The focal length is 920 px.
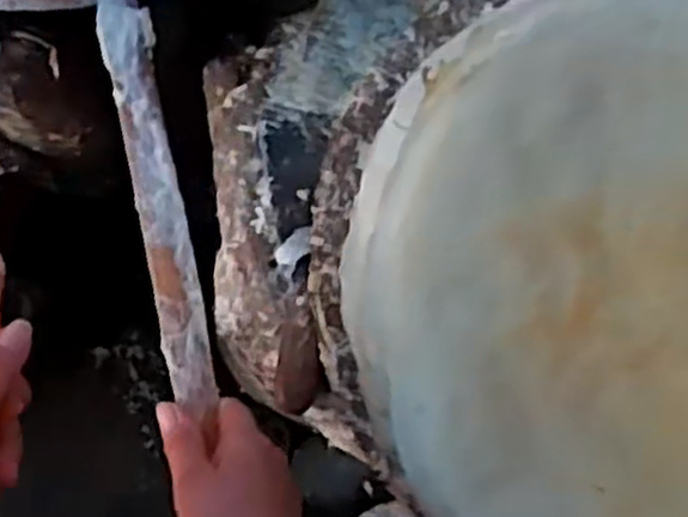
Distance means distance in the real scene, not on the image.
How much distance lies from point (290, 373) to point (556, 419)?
17.0 cm

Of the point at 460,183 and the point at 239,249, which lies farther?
the point at 239,249

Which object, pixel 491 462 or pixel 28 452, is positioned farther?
pixel 28 452

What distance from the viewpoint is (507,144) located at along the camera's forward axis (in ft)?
1.82

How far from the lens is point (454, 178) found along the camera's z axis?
0.54m

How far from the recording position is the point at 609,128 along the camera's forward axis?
573mm

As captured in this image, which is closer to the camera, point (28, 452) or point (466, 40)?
point (466, 40)

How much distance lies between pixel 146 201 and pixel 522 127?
222 mm

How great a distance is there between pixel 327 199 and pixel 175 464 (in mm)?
195

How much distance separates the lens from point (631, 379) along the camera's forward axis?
1.840 feet

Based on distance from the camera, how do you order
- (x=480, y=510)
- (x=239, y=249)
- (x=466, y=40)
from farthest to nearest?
(x=239, y=249), (x=466, y=40), (x=480, y=510)

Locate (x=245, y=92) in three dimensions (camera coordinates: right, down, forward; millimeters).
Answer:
(-69, -113, 651)

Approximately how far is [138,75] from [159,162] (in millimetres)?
49

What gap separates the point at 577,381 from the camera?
21.55 inches

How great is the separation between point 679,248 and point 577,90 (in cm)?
11.3

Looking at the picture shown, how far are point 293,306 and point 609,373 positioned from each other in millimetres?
205

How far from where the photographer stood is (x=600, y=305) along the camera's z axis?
55.7 cm

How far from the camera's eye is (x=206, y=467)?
19.39 inches

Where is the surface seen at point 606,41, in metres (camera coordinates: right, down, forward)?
(0.155, -0.127, 0.582)

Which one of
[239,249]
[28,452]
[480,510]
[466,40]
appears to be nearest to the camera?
[480,510]

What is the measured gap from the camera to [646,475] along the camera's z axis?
0.55m

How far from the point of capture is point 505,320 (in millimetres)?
535

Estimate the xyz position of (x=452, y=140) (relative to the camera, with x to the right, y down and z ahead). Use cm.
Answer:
(6.1, -6.5, 54.2)
